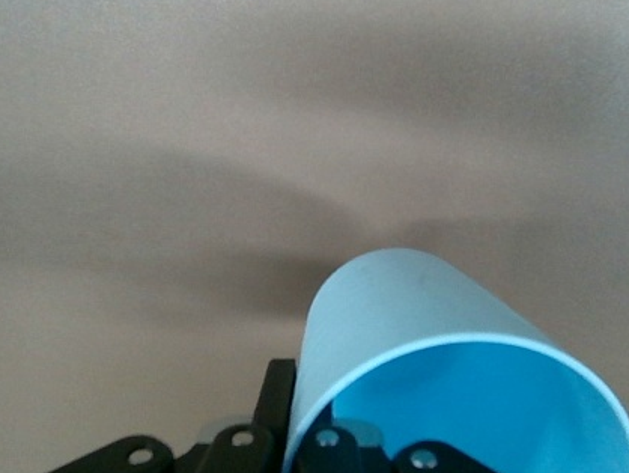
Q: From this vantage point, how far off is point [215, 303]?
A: 9.8 inches
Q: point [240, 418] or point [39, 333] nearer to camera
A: Point [240, 418]
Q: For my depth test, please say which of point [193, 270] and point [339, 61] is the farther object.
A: Point [193, 270]
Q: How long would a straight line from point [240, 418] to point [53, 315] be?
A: 5.9 inches
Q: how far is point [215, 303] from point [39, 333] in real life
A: 3.0 inches
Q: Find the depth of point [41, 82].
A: 8.4 inches
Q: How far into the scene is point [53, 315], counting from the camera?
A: 9.9 inches
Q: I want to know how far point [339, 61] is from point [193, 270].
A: 4.0 inches
